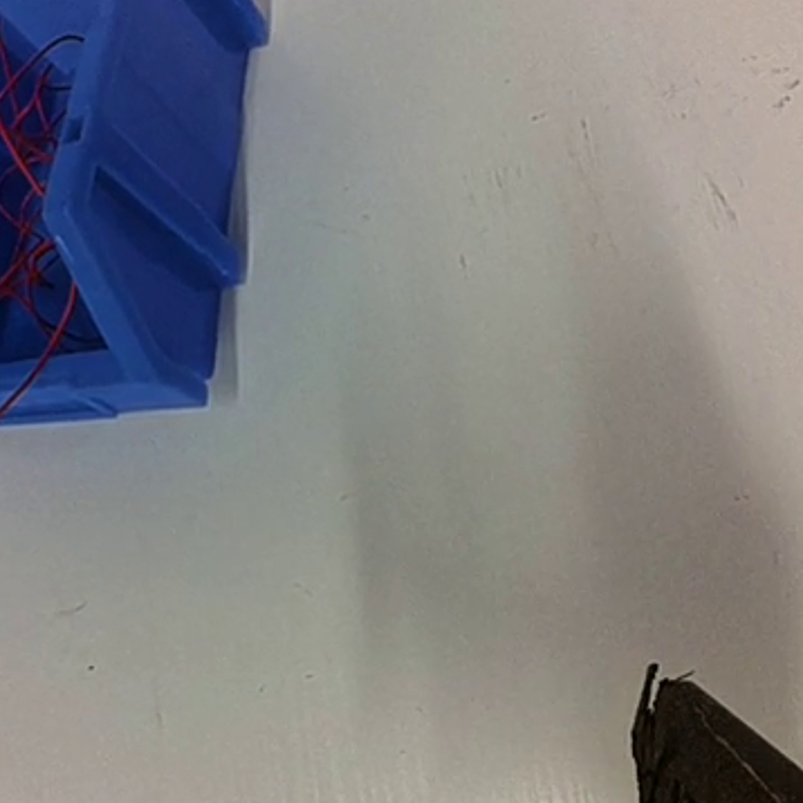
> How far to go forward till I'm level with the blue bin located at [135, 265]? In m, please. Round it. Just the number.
0.19
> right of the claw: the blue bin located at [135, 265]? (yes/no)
no
